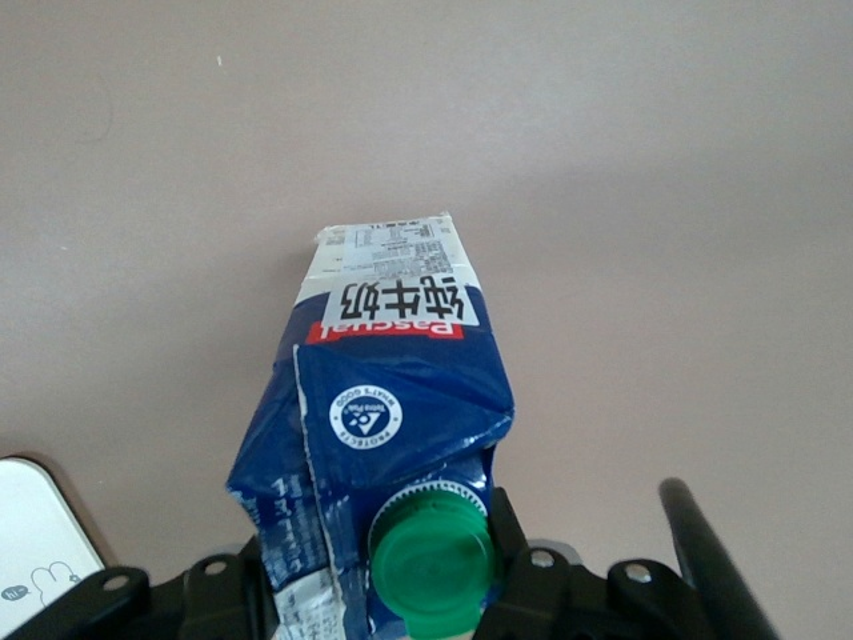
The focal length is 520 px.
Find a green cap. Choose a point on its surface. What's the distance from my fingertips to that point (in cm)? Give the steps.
Where the fingertips would meet: at (395, 509), depth ~ 16.4 cm
Green cap: at (431, 543), depth ~ 12.7 cm
Ahead = object depth - fingertip depth = 12.7 - 16.4 = -3.7 cm
Right of the fingertips ~ 1.1 cm
Down from the fingertips ~ -0.5 cm
Total distance = sqrt(ahead**2 + right**2 + down**2) = sqrt((-3.7)**2 + 1.1**2 + (-0.5)**2) = 3.9 cm
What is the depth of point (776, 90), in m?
0.406
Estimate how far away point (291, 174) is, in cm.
42.1
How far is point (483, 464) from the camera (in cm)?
13.7
